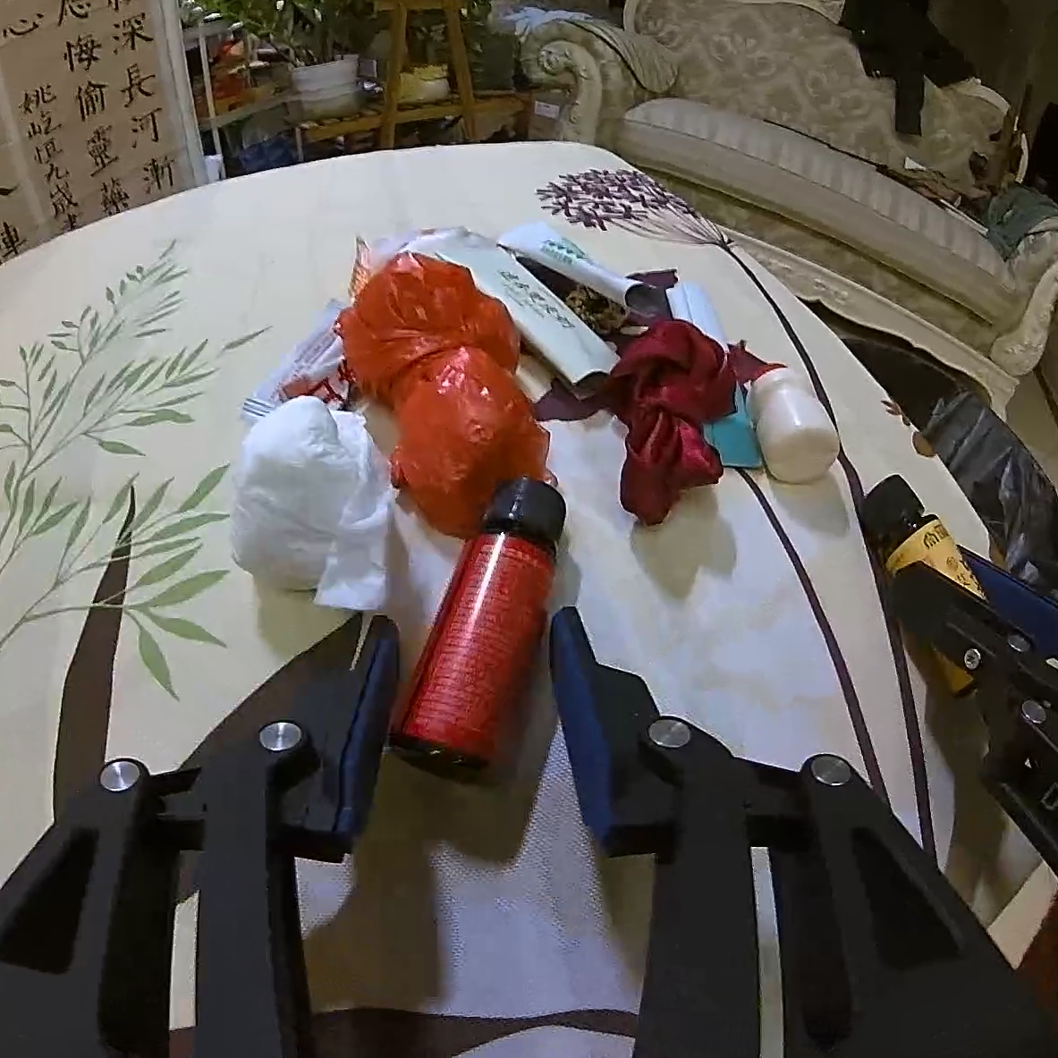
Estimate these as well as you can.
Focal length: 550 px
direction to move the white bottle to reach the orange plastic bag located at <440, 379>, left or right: left
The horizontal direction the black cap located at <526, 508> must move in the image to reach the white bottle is right.
